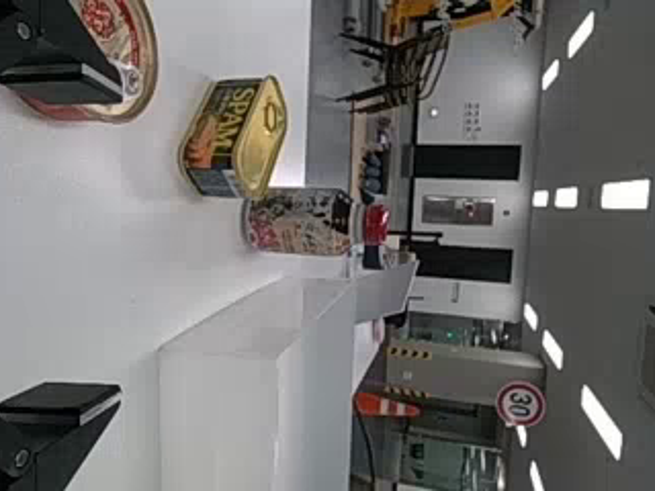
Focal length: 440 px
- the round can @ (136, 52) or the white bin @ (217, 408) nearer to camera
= round can
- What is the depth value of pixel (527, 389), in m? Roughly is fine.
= 4.28
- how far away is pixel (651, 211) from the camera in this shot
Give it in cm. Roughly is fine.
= 376
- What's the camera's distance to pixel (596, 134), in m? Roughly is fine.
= 5.10
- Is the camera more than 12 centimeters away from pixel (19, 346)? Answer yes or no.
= yes
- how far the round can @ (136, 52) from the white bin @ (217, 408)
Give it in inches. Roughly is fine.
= 9
